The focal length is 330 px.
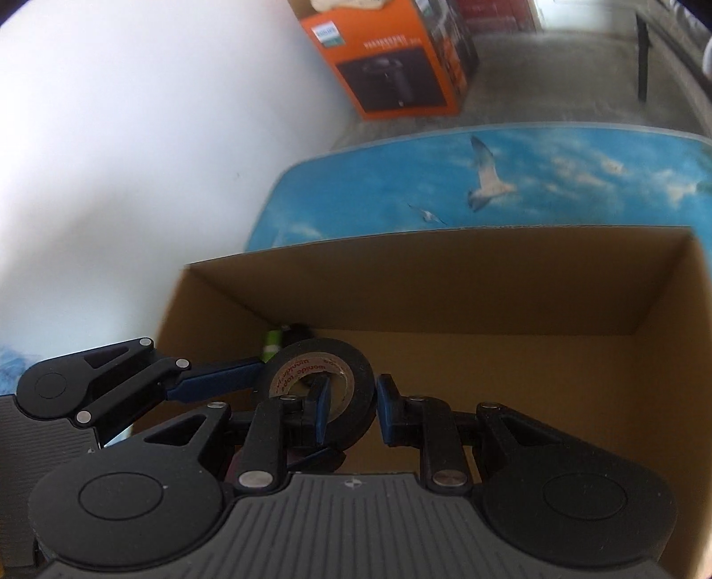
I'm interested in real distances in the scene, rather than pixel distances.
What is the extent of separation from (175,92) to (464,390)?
92.7 centimetres

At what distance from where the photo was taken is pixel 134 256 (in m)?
0.679

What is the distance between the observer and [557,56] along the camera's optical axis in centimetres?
89.5

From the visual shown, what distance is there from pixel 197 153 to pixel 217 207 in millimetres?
166

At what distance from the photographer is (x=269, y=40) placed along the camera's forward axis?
2.714 feet

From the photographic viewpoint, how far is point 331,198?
1.145 feet

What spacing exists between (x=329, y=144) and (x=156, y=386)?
3.959 ft

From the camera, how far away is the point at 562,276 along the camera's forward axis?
13.0 cm

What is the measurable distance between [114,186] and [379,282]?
0.755 metres

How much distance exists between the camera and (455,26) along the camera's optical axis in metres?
0.846

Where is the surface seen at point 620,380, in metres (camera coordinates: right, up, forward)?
(0.163, -0.047, 0.151)

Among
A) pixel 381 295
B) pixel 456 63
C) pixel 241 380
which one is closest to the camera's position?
pixel 241 380

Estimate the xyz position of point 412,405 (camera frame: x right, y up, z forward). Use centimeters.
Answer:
(1.8, -3.2, 9.9)

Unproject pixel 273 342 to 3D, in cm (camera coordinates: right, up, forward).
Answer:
(-6.9, -3.3, 27.8)

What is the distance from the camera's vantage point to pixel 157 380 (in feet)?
0.467

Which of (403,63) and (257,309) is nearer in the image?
(257,309)

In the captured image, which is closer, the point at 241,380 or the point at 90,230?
the point at 241,380

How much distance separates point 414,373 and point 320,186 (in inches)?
9.76

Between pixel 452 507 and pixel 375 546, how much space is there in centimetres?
1.7

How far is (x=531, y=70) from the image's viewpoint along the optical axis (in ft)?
3.047

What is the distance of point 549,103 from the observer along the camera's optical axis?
2.731 ft

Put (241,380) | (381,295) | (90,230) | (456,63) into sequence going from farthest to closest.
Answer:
1. (456,63)
2. (90,230)
3. (381,295)
4. (241,380)
